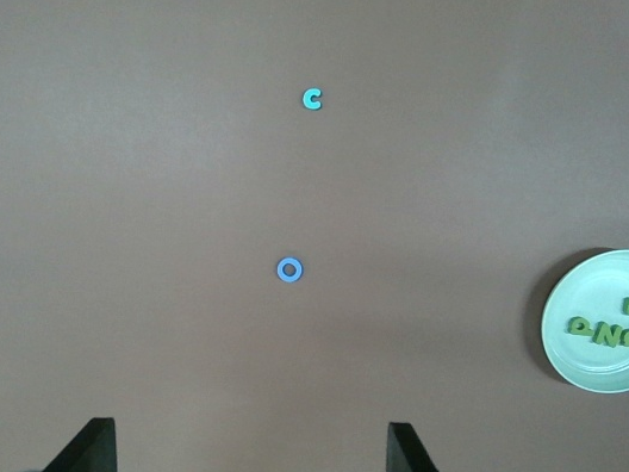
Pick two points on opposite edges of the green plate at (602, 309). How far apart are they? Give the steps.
True size ≈ 18.8 cm
Edges: (599, 254), (599, 391)
Apparent size = 391 − 254 = 137 px
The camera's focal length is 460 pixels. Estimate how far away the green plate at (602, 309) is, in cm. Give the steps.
Distance = focal length × true size ÷ apparent size = 460 × 18.8 ÷ 137 = 63.1 cm
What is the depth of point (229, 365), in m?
0.65
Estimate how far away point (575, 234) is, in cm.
61.3
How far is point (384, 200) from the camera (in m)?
0.61
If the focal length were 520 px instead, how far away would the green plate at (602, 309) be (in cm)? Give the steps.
Distance = focal length × true size ÷ apparent size = 520 × 18.8 ÷ 137 = 71.4 cm
